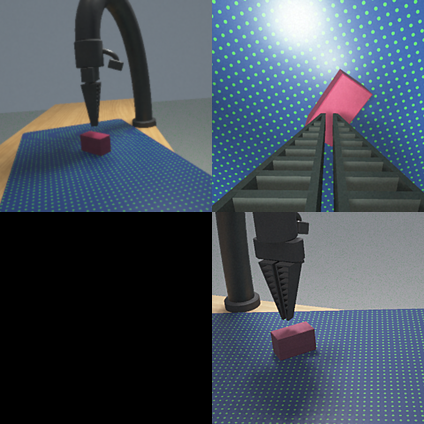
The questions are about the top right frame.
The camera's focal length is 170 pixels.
Input: What distance is there between the spot at (x=388, y=132) and the block at (x=339, y=101), in millimetres?
Output: 109 mm
Input: Give the depth of the block at (x=339, y=101) relative to the camera. [millimetres]
Output: 177 mm
Input: distance camera the spot at (x=388, y=132)
[millimetres]
Output: 237 mm
Input: The spot at (x=221, y=129) vs the spot at (x=403, y=188): is the first one nearer the camera?
Output: no
Input: What depth would a depth sensor at the camera report for the spot at (x=306, y=2), in millimetres?
Output: 192 mm
Input: How far back from the lens is the spot at (x=284, y=87), in millimetres?
Output: 226 mm
Input: Distance from camera to the spot at (x=422, y=50): does it exceed 300 mm?
Output: no
Input: I'm checking: the spot at (x=268, y=20) further than 400 mm from the camera?
Output: no
